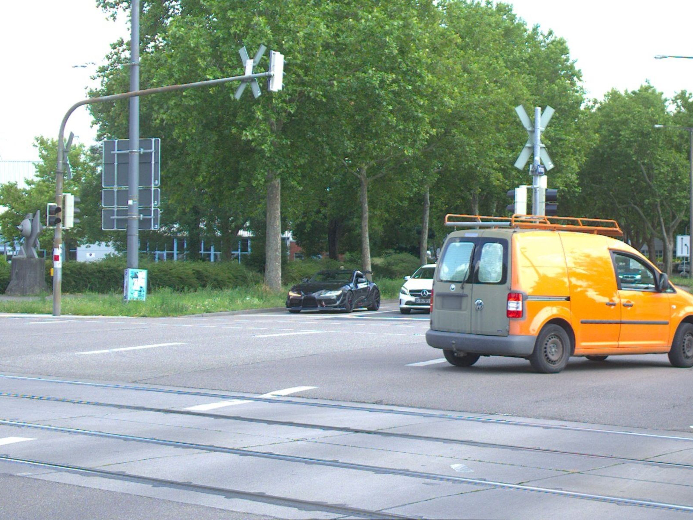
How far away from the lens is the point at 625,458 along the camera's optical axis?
11400 mm

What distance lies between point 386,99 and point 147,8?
10361 millimetres

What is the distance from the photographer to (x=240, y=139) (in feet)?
183

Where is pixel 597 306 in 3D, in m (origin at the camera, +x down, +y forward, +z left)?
(0.58, 18.53, -3.14)

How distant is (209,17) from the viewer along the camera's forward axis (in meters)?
46.6

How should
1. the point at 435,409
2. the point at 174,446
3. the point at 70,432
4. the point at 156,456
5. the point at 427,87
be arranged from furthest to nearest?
the point at 427,87 → the point at 435,409 → the point at 70,432 → the point at 174,446 → the point at 156,456

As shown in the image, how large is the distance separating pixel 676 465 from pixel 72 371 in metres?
9.62

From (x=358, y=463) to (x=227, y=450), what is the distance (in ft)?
3.89

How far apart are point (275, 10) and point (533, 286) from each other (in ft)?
92.5

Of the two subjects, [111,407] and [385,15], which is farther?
[385,15]

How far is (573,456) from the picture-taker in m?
11.4

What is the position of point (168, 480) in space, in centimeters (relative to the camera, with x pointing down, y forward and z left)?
(146, 989, 118)

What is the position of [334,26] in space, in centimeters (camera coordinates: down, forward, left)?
(-715, 4567, 38)

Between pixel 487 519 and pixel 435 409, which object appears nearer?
pixel 487 519

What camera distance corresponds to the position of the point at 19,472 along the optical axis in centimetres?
1023

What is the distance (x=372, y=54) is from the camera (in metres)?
48.0

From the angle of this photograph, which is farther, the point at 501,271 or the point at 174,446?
the point at 501,271

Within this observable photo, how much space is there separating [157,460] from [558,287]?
8414mm

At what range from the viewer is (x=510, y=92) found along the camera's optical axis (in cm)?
6324

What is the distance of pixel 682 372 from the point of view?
1926 cm

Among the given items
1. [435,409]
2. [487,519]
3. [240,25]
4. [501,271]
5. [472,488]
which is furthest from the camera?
[240,25]

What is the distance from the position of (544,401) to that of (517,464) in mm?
4384

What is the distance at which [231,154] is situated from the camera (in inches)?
2357
